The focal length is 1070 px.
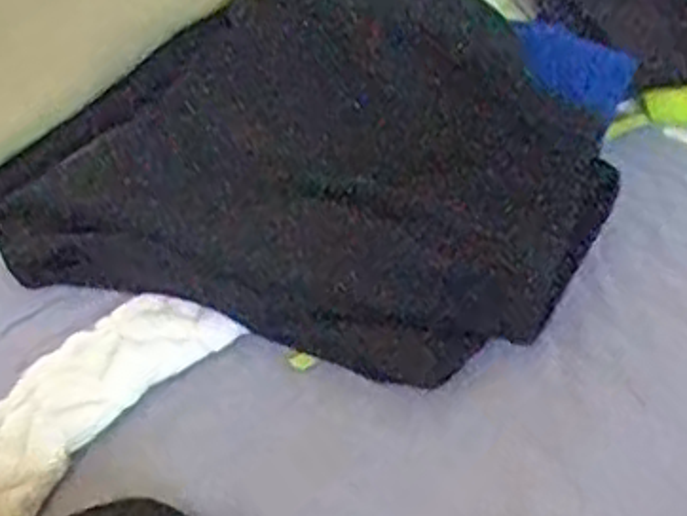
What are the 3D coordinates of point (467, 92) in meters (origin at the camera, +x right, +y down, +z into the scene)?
(0.058, -0.078, 0.505)

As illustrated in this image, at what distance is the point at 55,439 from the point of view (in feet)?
1.452

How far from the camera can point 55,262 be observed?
489 mm

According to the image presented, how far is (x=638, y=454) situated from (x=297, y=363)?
148 mm

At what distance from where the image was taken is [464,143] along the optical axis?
0.497m

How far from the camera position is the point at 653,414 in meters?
0.437

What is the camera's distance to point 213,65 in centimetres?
53.2

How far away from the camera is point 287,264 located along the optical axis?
0.482m

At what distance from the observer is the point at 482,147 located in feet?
1.630

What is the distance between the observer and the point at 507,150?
49.8 cm

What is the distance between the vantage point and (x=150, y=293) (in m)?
0.469

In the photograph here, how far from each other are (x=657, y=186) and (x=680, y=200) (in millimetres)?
12

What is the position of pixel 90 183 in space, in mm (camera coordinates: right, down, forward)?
(-117, -34, 496)

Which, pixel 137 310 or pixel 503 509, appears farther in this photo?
pixel 137 310

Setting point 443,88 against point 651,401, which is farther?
point 443,88

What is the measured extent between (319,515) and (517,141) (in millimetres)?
197

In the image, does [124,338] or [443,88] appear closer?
[124,338]

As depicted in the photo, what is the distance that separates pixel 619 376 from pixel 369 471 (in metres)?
0.113

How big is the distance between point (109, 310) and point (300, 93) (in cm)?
13.5

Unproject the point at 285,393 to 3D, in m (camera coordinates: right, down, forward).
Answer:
(-0.025, 0.058, 0.451)

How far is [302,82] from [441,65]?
66 millimetres
